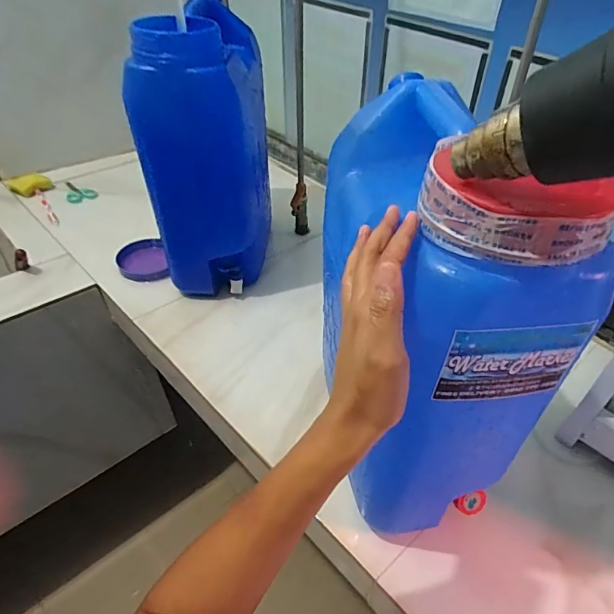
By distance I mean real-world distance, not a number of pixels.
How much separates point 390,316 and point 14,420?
3.107ft

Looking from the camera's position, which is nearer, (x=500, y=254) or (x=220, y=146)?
(x=500, y=254)

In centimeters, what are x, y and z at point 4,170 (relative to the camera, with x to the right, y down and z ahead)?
(-73.2, -32.1, 119.3)

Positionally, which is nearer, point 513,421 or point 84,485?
point 513,421

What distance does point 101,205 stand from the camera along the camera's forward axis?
110.6 cm

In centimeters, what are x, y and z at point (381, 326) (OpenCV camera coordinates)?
(4.2, 1.2, 24.5)

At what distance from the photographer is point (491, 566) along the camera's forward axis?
478mm

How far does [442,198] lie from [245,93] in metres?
0.525

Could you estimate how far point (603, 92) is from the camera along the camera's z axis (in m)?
0.174

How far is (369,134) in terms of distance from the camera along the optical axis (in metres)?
0.447

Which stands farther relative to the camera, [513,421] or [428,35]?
[428,35]

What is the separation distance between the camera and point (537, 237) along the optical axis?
0.247 meters

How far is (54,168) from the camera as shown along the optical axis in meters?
1.249

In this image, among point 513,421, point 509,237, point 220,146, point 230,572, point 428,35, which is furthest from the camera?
point 428,35

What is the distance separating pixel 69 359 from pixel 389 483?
76.4 cm

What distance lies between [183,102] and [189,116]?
0.059 ft

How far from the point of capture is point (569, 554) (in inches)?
18.74

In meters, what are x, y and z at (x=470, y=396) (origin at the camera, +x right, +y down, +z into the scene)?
(0.126, 0.070, 0.323)

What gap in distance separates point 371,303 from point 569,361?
17.5 cm

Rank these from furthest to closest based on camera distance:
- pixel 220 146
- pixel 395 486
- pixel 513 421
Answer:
pixel 220 146 > pixel 395 486 > pixel 513 421

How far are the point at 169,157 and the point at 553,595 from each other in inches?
30.28

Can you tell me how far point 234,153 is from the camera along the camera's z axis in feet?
2.308

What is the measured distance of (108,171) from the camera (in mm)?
1232
